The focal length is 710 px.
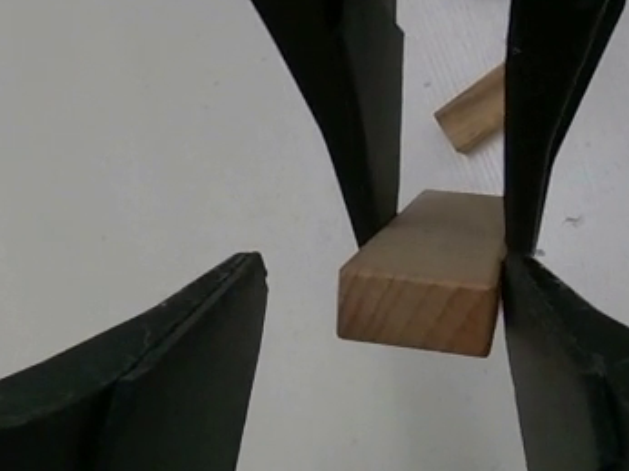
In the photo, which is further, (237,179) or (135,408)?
(237,179)

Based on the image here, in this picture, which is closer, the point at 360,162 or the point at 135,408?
the point at 135,408

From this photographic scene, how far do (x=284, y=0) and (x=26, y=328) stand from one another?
56.0cm

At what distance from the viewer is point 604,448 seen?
0.073m

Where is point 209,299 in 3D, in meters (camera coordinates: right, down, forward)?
(-0.017, 0.010, 0.121)

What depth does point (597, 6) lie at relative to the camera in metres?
0.116

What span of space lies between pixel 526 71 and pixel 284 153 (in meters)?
0.379

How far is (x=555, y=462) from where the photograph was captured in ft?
0.323

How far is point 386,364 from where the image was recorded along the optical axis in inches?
18.02

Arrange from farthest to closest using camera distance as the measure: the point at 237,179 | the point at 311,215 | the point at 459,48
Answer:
1. the point at 237,179
2. the point at 311,215
3. the point at 459,48

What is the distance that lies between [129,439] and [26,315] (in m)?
0.583

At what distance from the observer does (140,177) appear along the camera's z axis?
1.868ft

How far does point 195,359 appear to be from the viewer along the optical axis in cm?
11.1

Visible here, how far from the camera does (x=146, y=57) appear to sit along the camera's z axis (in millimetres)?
571

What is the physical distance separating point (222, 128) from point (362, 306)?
0.408 m

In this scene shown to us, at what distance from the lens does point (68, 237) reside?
0.607 metres

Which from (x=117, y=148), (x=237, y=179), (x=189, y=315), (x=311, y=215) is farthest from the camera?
(x=117, y=148)

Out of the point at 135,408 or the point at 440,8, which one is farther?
the point at 440,8

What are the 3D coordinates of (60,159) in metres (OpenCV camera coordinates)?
(-0.208, -0.064, 0.614)

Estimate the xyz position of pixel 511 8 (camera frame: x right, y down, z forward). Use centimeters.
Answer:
(3.5, -4.1, 12.2)

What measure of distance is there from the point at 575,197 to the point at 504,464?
0.535ft

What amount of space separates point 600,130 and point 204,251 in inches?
11.48

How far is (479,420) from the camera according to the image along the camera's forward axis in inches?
16.76
